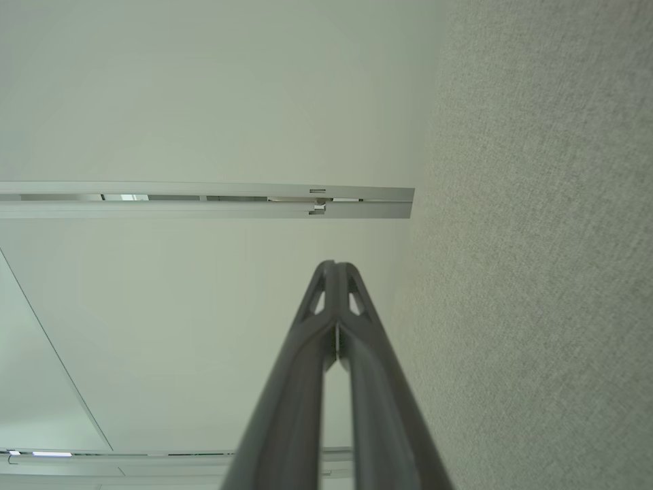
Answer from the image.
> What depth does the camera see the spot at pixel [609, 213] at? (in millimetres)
The depth is 146 millimetres.
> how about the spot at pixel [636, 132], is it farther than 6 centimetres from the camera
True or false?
True.
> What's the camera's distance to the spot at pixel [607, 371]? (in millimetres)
It's 148 millimetres away.
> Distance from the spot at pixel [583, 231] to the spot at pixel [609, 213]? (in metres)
About 0.016 metres, straight-line.
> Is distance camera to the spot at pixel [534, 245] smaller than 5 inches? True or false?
False.
